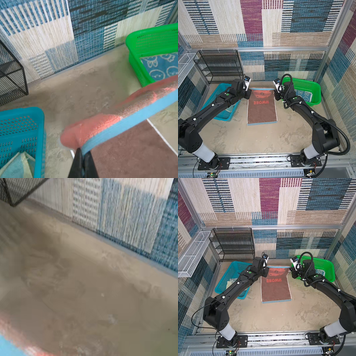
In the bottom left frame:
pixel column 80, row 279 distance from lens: 41.8 cm
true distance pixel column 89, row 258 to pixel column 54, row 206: 18.1 cm
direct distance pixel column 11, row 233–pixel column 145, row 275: 28.8 cm
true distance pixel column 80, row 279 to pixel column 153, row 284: 13.4 cm
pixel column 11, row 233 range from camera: 49.8 cm
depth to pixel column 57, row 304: 38.2 cm
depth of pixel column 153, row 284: 41.3 cm
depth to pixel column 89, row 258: 45.3 cm
